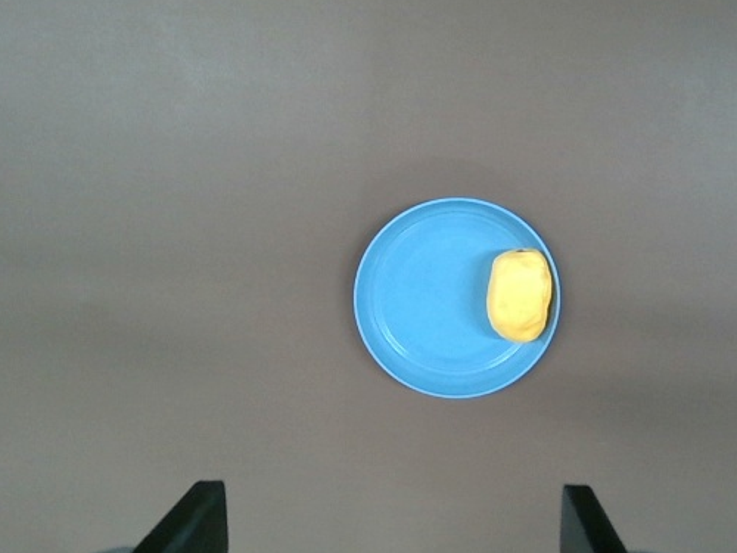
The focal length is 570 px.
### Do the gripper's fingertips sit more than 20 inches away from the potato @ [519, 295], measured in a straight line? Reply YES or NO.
NO

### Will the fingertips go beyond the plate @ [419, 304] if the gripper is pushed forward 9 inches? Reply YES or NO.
NO

